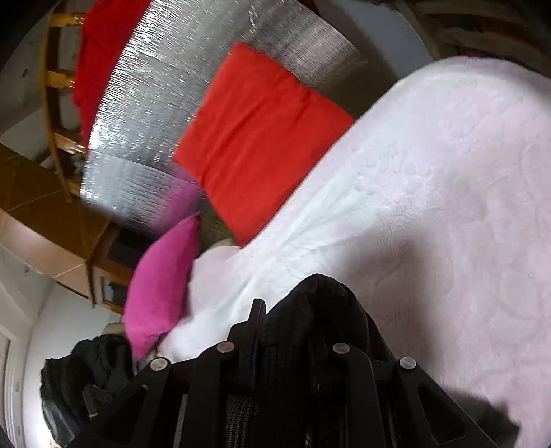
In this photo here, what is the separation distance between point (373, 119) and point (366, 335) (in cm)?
32.6

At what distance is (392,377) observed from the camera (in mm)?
59

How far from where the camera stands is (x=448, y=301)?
0.377 feet

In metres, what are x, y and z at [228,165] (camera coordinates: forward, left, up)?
(0.491, 0.109, 0.137)

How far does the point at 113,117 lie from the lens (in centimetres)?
48.2

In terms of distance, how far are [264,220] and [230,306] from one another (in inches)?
7.23

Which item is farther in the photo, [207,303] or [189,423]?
[207,303]

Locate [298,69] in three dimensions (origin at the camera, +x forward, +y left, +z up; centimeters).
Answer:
(46.9, -5.7, 40.5)

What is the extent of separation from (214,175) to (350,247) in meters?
0.41

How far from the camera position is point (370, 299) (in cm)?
17.3

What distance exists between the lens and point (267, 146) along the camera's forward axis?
426 millimetres

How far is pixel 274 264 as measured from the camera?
33.6cm

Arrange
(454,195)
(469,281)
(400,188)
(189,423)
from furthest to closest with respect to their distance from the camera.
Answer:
(400,188) > (454,195) > (469,281) > (189,423)

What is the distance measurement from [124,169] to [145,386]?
77.1cm

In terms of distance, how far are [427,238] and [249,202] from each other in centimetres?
36.8

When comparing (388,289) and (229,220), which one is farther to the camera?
(229,220)

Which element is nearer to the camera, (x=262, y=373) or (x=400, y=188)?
(x=262, y=373)

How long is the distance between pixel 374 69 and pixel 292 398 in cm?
67.8

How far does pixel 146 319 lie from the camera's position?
14.95 inches

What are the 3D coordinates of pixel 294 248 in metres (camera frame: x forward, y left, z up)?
(0.312, -0.028, -0.035)

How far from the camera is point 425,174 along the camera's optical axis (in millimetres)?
181

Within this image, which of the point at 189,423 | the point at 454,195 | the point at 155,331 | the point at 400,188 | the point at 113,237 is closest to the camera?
the point at 189,423

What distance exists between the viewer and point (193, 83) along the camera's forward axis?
480 millimetres
